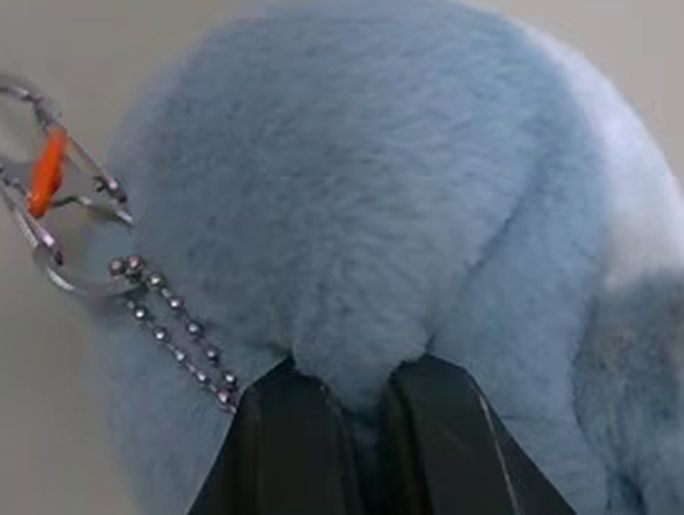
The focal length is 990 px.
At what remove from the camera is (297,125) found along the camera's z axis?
3.77 inches

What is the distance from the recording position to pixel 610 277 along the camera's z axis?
10.3 centimetres

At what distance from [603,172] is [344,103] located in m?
0.029

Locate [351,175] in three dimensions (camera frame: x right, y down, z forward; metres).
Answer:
(0.001, -0.008, 0.093)

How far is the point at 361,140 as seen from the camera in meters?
0.093

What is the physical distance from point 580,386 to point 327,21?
44mm

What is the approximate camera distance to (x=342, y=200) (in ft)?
0.302

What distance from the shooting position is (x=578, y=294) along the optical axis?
101 millimetres

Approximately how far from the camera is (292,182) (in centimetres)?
9.4

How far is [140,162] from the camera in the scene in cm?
10.7

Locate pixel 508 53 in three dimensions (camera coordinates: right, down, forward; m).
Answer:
(0.017, -0.021, 0.101)

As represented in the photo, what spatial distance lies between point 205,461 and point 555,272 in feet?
0.130

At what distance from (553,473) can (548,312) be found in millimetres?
16

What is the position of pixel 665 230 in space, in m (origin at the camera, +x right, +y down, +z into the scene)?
(0.035, -0.003, 0.109)

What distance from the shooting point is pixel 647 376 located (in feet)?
0.320

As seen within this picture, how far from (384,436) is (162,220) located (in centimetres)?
3.5

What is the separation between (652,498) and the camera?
0.095m

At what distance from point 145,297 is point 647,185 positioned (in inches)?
2.19
